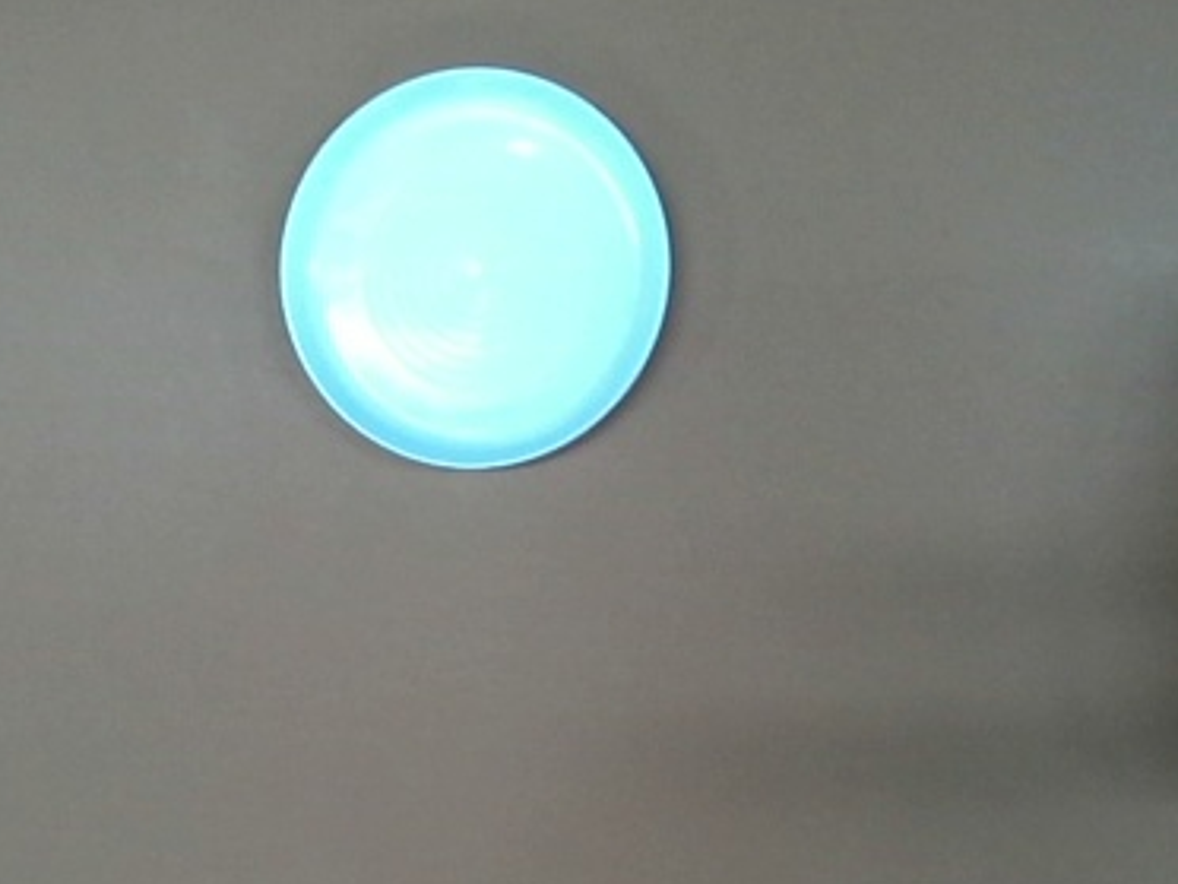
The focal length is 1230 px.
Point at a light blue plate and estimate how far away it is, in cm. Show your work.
Pixel: (473, 248)
Edge pixels: (476, 71), (476, 467)
Size in pixels = 467 − 71 = 396 px
Actual size ≈ 18.5 cm
Depth = focal length × actual size / size in pixels = 1230 × 18.5 / 396 = 57.5 cm
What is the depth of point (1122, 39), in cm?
55.1
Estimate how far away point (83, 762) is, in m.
0.657
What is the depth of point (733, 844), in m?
0.624
